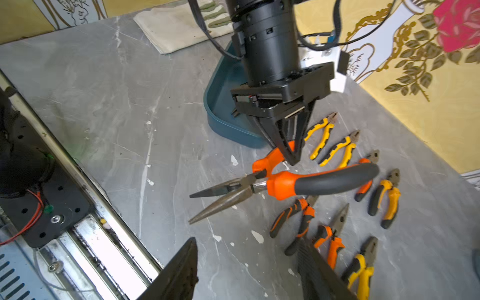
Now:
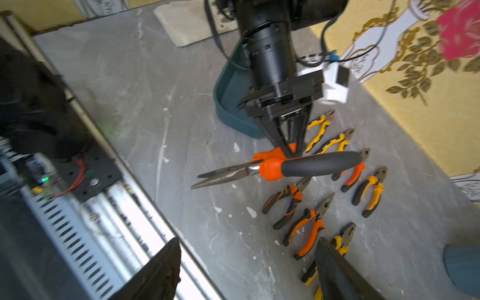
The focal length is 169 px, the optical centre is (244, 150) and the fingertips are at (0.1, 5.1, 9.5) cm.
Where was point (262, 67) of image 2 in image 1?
[261, 57]
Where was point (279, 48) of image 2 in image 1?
[284, 33]
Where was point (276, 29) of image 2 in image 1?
[280, 6]
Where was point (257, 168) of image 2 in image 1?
[263, 185]
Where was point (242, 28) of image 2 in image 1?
[233, 5]
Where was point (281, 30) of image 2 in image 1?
[285, 7]
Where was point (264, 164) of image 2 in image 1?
[273, 182]
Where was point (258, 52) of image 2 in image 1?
[257, 37]
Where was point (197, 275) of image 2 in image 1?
out of view
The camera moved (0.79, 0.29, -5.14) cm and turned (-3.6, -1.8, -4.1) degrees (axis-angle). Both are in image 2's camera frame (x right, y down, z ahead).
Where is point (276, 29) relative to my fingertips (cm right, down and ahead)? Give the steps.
Same point in image 1: (280, 6)
Lens distortion: small
With the camera's turn undone = (280, 6) rotated by (3.6, 1.8, 4.1) degrees = (299, -11)
Parallax in y = -11 - 29 = -40 px
Pixels from centre = -11 - 150 = -161 px
Depth = (focal length * move down - pixels from centre * move ahead) / parallax = (169 * 0.29 - (-161) * (-5.14)) / (-40) = (49.01 - 827.54) / (-40) = -778.53 / (-40) = 19.5 cm
Right of the camera: about 3.7 cm
Down from the camera: about -13.1 cm
Offset = (right, down, depth) - fingertips = (3.7, -13.1, 19.5) - (0.1, 5.1, 9.5) = (3.6, -18.2, 10.0) cm
Would closing now pinch that exact spot? no
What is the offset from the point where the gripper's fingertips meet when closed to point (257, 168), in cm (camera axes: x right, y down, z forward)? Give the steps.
Same point in image 1: (263, 185)
Lens distortion: small
With the camera's turn undone = (263, 185) rotated by (3.6, 1.8, 4.1) degrees = (266, 176)
Parallax in x = 266 - 257 = 9 px, too small to triangulate
Estimated depth: about 21.1 cm
Right of the camera = (x - centre x) * depth / focal length = (257 - 244) * 21.1 / 169 = 1.6 cm
Down from the camera = (y - centre y) * depth / focal length = (168 - 150) * 21.1 / 169 = 2.2 cm
Offset = (right, down, depth) - fingertips = (1.6, 2.2, 21.1) - (0.1, 5.1, 9.5) = (1.5, -2.9, 11.6) cm
Would closing now pinch that exact spot? no
